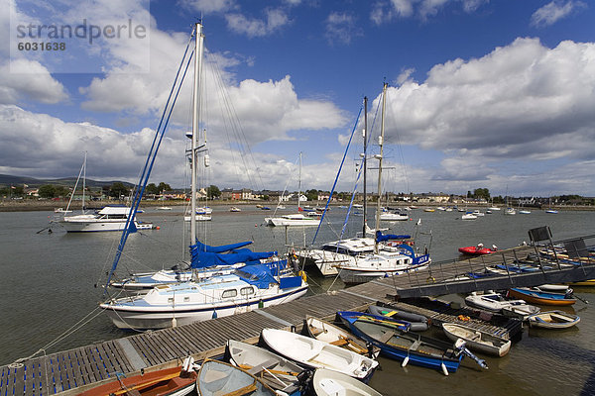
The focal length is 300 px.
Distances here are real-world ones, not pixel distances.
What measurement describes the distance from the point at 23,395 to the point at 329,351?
1046cm

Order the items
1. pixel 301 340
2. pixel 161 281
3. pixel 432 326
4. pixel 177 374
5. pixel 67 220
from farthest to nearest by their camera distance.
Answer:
1. pixel 67 220
2. pixel 161 281
3. pixel 432 326
4. pixel 301 340
5. pixel 177 374

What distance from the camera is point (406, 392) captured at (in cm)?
1145

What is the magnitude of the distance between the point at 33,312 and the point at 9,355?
6.59 meters

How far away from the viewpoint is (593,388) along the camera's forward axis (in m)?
11.9

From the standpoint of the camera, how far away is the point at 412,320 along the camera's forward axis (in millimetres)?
16641

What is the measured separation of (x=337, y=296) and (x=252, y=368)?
32.4ft

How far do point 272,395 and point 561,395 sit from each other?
11.3m

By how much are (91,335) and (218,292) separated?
25.6ft

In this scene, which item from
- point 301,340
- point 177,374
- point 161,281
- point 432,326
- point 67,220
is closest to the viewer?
point 177,374

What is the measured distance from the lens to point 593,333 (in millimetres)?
17266

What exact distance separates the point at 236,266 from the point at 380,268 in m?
12.4

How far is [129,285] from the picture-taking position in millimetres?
20375

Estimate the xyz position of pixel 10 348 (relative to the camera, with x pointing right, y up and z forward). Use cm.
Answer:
(-1529, -805, 1586)

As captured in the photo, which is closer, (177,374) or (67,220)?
(177,374)

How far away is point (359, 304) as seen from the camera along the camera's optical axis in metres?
18.5

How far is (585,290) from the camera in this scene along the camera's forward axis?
2525cm

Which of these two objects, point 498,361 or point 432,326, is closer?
point 498,361

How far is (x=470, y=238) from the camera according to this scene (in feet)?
193

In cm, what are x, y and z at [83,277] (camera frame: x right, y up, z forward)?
(-2122, -792, 2956)

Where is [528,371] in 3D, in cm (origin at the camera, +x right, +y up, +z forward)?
(1012, -764, 1307)

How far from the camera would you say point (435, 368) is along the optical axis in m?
12.7

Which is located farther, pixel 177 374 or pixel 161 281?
pixel 161 281
